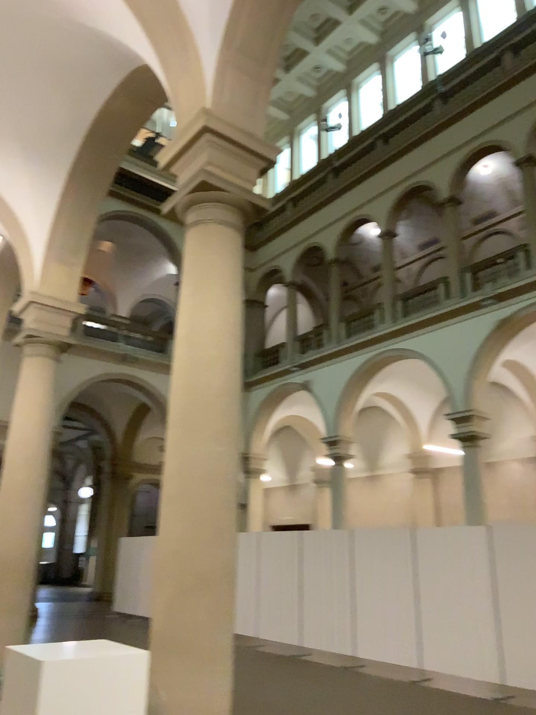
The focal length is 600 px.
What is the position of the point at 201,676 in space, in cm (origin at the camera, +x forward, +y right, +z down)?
(358, -41, 191)

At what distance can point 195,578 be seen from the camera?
12.2 ft

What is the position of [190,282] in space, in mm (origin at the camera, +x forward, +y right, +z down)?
(4391, -582, -539)

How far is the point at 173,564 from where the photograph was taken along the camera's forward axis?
12.2 ft

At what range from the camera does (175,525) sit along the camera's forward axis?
3.79 metres

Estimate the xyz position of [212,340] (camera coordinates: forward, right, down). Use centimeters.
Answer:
(424, -40, -10)

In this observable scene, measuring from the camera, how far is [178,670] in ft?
11.6

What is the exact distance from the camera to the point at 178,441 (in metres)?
3.97

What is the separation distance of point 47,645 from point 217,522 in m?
1.17

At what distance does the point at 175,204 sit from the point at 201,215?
0.94 ft

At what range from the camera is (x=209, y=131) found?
15.7 feet

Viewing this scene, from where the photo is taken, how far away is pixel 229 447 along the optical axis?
4078 millimetres

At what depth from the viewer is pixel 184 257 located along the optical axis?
177 inches

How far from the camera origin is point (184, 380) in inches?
162
